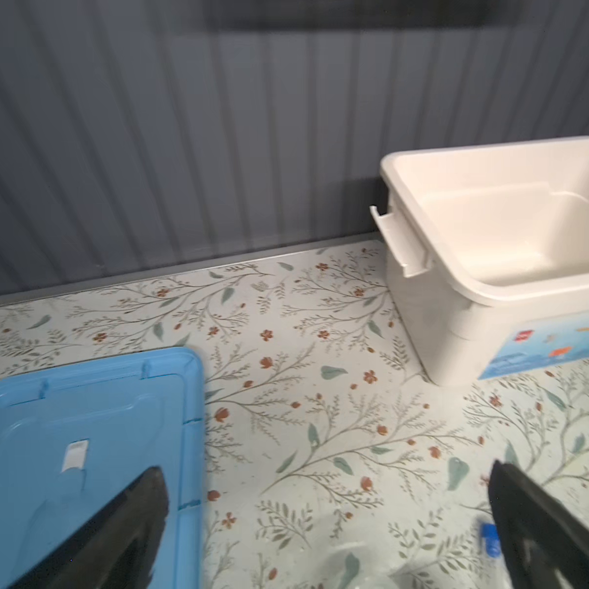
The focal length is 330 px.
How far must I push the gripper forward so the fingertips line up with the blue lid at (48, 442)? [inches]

6.9

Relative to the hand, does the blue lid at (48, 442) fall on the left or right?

left

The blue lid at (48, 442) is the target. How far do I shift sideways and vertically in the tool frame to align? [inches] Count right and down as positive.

(-11.0, 7.3)

